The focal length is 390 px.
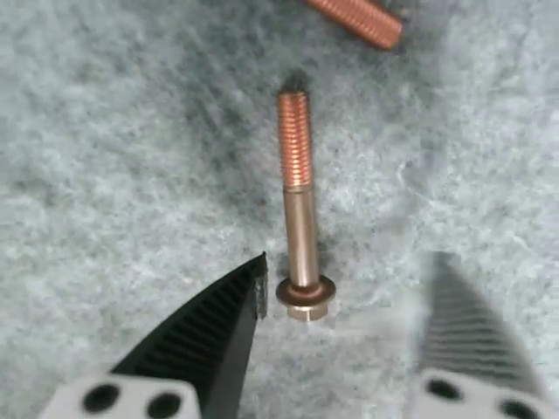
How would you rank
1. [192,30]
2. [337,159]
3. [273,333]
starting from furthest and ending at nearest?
[273,333], [337,159], [192,30]

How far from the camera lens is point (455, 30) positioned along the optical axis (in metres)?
0.113

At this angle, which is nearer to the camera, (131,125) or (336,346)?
(131,125)

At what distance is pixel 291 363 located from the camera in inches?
5.95

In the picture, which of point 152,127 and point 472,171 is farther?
point 472,171

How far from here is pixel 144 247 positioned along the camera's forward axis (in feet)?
0.402

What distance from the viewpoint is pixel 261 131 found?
11.5cm

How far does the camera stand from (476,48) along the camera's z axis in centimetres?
11.7

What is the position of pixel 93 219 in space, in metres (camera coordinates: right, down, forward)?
(-0.055, 0.003, 0.117)

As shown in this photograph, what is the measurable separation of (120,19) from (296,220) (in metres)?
0.072

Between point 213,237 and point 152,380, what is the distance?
0.175ft

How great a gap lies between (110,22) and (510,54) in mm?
114

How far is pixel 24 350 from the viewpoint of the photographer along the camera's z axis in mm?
130

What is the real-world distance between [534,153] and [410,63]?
0.057m

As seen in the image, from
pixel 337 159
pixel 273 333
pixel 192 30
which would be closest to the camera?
pixel 192 30

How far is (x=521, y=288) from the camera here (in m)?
0.158

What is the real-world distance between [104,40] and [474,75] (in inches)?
4.14

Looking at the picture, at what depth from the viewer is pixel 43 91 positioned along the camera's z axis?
0.101m

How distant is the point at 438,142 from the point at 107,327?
124 millimetres

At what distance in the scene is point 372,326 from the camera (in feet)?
0.496

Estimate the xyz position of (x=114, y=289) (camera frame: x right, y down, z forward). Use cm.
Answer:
(-5.3, 2.6, 12.7)

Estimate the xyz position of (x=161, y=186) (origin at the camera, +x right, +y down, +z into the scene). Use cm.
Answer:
(-3.5, -0.7, 11.6)
